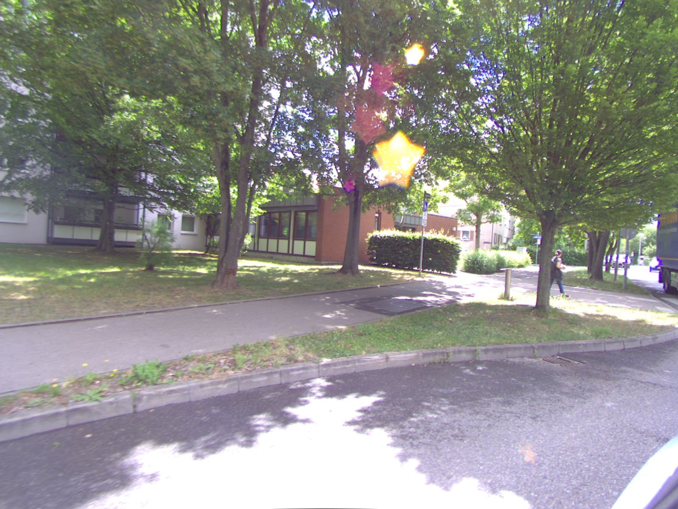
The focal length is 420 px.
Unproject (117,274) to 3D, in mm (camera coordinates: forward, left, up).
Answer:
(11728, 6267, -549)

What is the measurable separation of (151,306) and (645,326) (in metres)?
9.15

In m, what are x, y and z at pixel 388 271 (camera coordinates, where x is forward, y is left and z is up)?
(17.78, -2.07, -0.68)

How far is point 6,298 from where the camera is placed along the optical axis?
731 cm

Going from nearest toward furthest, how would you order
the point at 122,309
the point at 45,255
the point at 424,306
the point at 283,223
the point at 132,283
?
1. the point at 122,309
2. the point at 424,306
3. the point at 132,283
4. the point at 45,255
5. the point at 283,223

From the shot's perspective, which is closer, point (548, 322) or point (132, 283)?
point (548, 322)

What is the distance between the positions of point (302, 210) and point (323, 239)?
2.45 metres

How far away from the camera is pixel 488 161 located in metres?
8.85

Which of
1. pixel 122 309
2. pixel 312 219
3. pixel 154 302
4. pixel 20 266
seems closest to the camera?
pixel 122 309

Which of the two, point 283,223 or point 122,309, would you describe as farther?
point 283,223

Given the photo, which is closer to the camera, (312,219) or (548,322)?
(548,322)

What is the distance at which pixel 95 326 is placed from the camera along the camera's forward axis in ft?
18.9

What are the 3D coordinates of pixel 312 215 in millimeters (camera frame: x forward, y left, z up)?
(22208, 1420, 1980)

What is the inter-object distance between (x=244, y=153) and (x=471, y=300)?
666 centimetres

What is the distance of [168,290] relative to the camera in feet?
30.7

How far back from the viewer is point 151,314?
6.69 metres

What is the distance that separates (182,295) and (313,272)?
750 centimetres

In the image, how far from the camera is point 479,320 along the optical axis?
8082 millimetres

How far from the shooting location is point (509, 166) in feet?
27.4

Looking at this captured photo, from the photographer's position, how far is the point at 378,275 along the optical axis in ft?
51.1

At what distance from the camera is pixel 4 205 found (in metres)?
22.9

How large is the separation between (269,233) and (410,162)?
10427mm

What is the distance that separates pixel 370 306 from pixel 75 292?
19.7 feet
